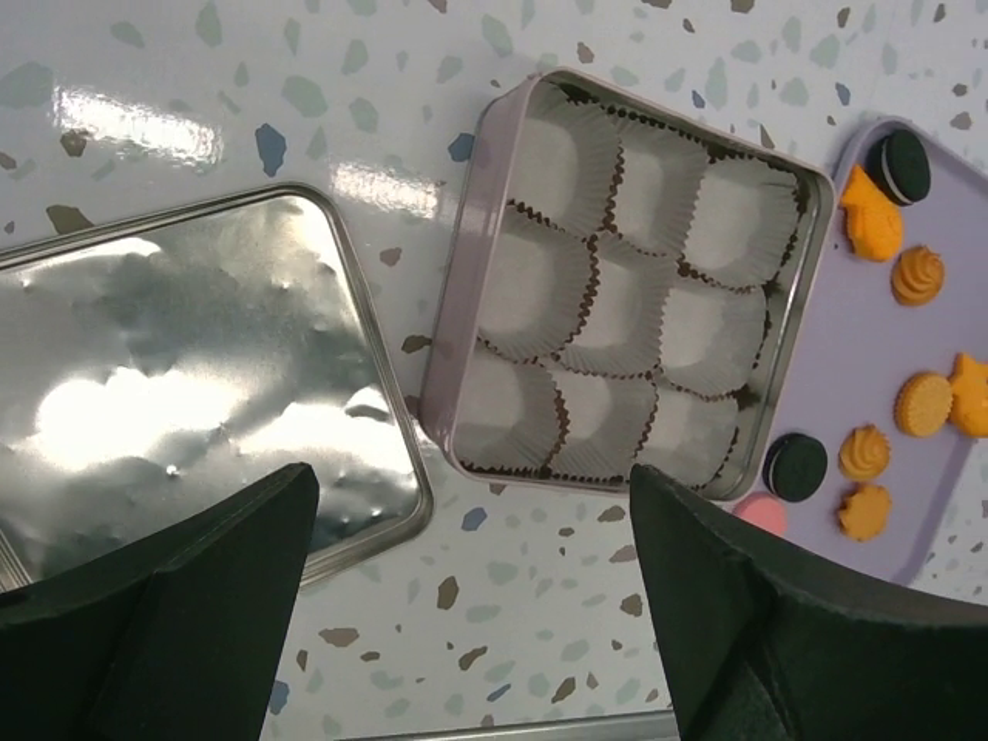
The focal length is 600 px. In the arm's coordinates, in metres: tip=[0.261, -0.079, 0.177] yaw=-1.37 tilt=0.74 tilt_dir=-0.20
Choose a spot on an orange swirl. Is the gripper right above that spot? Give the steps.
Orange swirl: pixel (917, 277)
Going straight down, the gripper lands at: (371, 370)
Gap right in the image ≈ 0.362 m
Gap up in the image ≈ 0.049 m
Image right, in the arm's axes = (cos(yaw), sin(yaw)) = (cos(-1.37), sin(-1.37)) = (0.199, -0.980)
Image up, in the arm's axes = (-sin(yaw), cos(yaw)) = (0.980, 0.199)
Move = gap right × image right + gap up × image up = 0.362 × (0.199, -0.980) + 0.049 × (0.980, 0.199) = (0.120, -0.345) m
Target = tip + move = (0.261, -0.079) + (0.120, -0.345) = (0.381, -0.424) m
Distance to move = √(0.120² + (-0.345)²) = 0.365 m
Lined up (within 0.02 m)? 0.365 ≥ 0.02, so no
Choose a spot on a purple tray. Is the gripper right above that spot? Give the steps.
Purple tray: pixel (862, 343)
Going straight down, the gripper lands at: (371, 370)
Gap right in the image ≈ 0.332 m
Gap up in the image ≈ 0.003 m
Image right, in the arm's axes = (cos(yaw), sin(yaw)) = (cos(-1.37), sin(-1.37)) = (0.199, -0.980)
Image up, in the arm's axes = (-sin(yaw), cos(yaw)) = (0.980, 0.199)
Move = gap right × image right + gap up × image up = 0.332 × (0.199, -0.980) + 0.003 × (0.980, 0.199) = (0.069, -0.325) m
Target = tip + move = (0.261, -0.079) + (0.069, -0.325) = (0.330, -0.404) m
Distance to move = √(0.069² + (-0.325)²) = 0.332 m
Lined up (within 0.02 m)? 0.332 ≥ 0.02, so no
